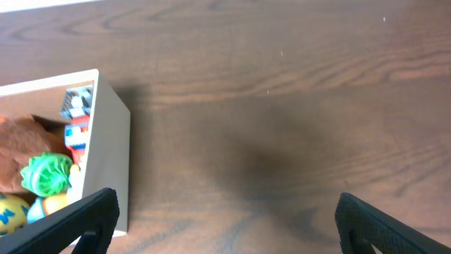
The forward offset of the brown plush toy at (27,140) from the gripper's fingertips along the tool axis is 16.6 cm.
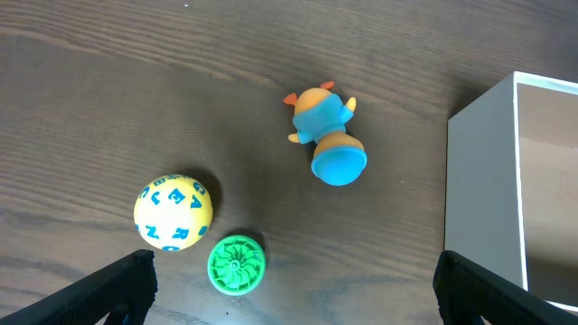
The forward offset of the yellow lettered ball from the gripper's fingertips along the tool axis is 12.4 cm.
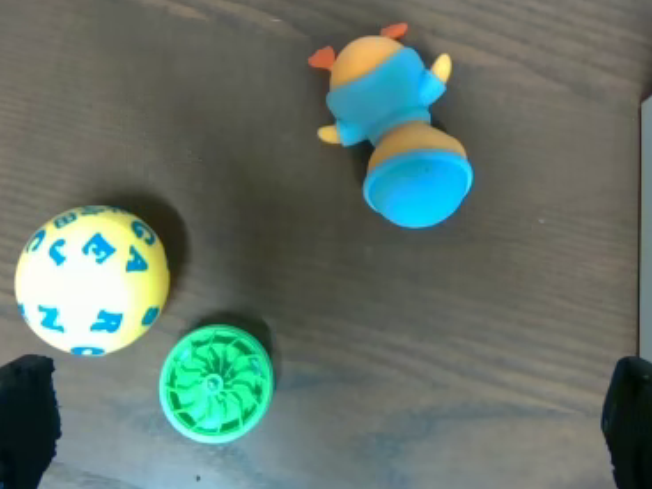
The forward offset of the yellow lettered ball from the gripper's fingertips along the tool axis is 12.5 cm.
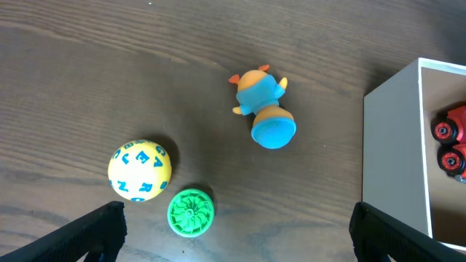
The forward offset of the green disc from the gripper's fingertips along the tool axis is 12.1 cm.
